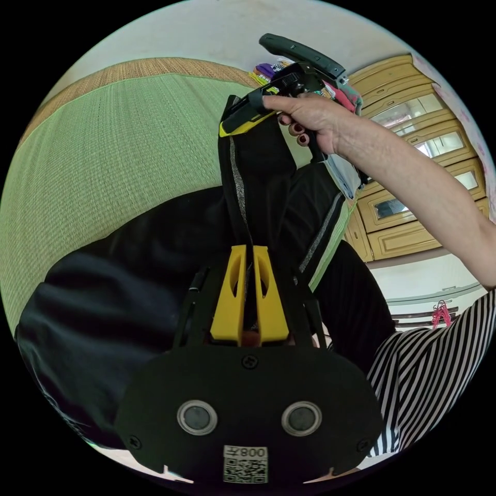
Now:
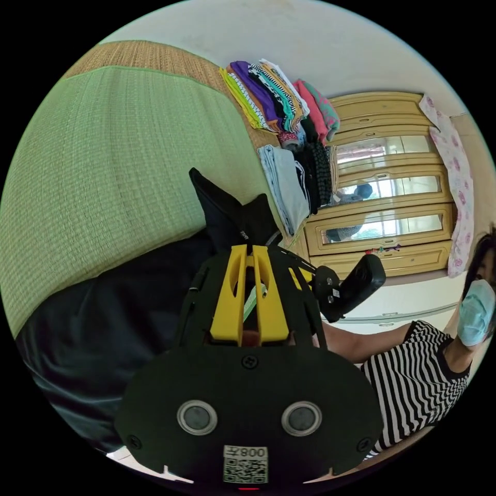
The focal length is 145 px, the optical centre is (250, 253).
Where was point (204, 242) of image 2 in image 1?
[297, 184]
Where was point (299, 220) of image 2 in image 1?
[354, 191]
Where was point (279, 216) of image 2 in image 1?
[337, 182]
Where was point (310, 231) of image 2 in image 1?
[363, 207]
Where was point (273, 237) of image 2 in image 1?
[338, 196]
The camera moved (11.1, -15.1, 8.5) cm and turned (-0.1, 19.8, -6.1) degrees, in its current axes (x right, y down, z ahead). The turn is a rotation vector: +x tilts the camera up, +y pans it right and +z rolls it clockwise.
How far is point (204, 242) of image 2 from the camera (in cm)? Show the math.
Match in image 1: (297, 184)
Lens distortion: too large to triangulate
Depth by eye ≈ 28.8 cm
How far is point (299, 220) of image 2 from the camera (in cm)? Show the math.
Match in image 1: (354, 191)
Lens distortion: too large to triangulate
Depth by eye ≈ 76.3 cm
